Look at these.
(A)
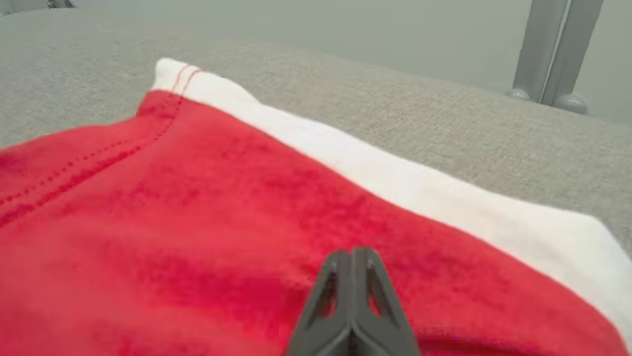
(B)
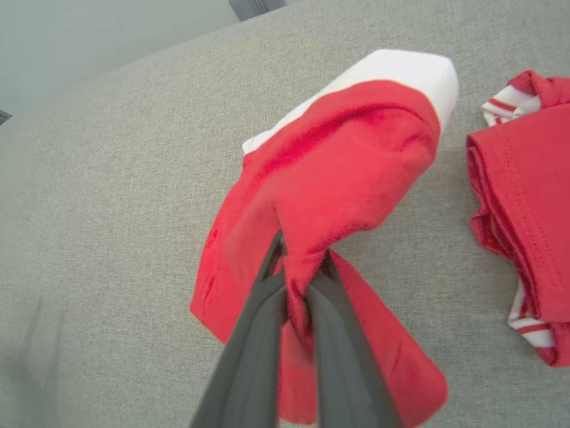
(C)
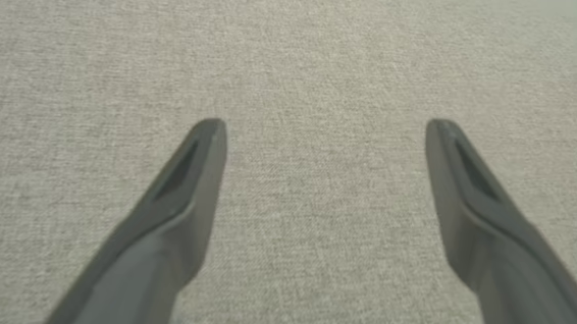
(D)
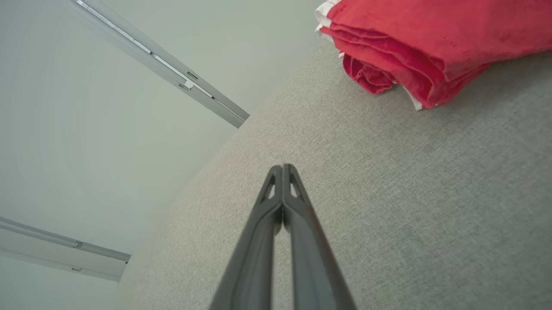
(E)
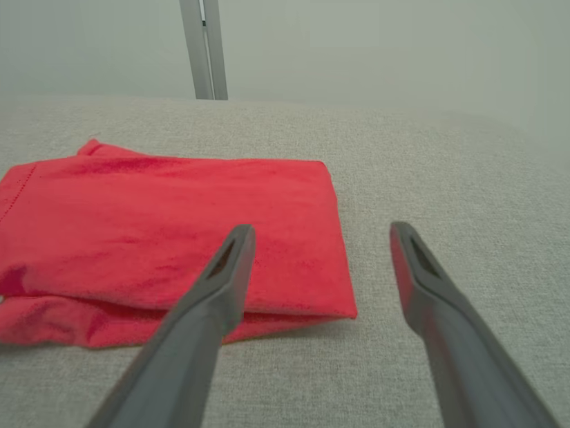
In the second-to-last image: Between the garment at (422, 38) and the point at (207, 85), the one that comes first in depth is the garment at (422, 38).
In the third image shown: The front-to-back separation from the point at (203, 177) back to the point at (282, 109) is 0.127 m.
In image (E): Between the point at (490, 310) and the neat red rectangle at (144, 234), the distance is 0.216 m.
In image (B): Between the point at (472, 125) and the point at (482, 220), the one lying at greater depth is the point at (472, 125).
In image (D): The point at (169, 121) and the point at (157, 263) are 0.517 m apart.
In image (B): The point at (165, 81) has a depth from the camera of 0.354 m.
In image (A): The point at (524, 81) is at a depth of 0.558 m.
